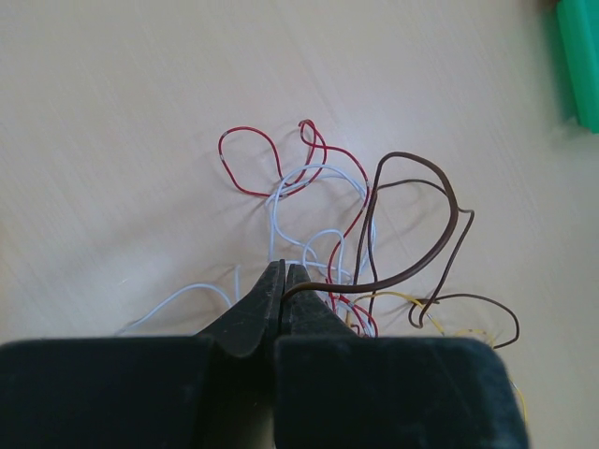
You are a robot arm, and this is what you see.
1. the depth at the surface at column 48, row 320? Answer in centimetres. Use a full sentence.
The range from the camera to the surface at column 48, row 320 is 18.0 cm.
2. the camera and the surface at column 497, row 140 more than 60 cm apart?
No
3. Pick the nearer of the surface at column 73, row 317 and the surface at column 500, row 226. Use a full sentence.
Between the surface at column 73, row 317 and the surface at column 500, row 226, the one more in the foreground is the surface at column 73, row 317.
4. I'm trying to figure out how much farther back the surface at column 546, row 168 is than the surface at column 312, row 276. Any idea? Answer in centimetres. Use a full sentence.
The extra depth of the surface at column 546, row 168 over the surface at column 312, row 276 is 6.0 cm.
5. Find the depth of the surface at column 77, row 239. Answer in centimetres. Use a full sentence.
The distance between the lens and the surface at column 77, row 239 is 18.6 cm.
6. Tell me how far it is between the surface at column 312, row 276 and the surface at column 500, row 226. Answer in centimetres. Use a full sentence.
The direct distance between the surface at column 312, row 276 and the surface at column 500, row 226 works out to 14.9 cm.
